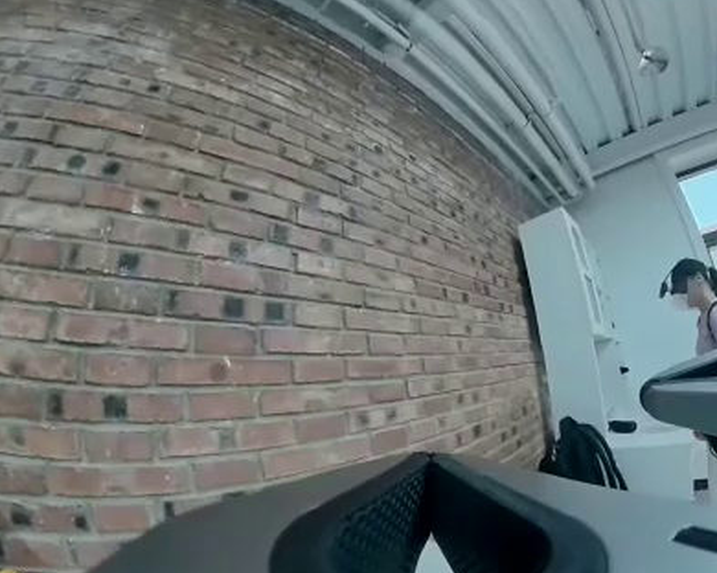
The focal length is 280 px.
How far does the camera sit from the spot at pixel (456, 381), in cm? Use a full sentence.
The image puts the spot at pixel (456, 381) at a depth of 80.0 cm.
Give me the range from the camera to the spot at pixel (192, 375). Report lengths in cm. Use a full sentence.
The distance from the camera to the spot at pixel (192, 375) comes out to 46.0 cm.
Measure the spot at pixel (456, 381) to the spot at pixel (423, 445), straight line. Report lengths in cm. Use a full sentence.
The straight-line distance between the spot at pixel (456, 381) and the spot at pixel (423, 445) is 23.9 cm.
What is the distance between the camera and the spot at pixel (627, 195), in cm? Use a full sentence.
Seen from the camera, the spot at pixel (627, 195) lies at a depth of 161.1 cm.
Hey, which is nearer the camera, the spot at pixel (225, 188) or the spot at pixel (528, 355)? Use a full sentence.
Of the two, the spot at pixel (225, 188) and the spot at pixel (528, 355), the one nearest the camera is the spot at pixel (225, 188).
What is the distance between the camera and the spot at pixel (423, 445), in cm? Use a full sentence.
From the lens, the spot at pixel (423, 445) is about 65.6 cm away.
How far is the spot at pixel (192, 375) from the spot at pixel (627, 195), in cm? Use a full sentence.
A string stretched from the spot at pixel (192, 375) to the spot at pixel (627, 195) would measure 293.2 cm.
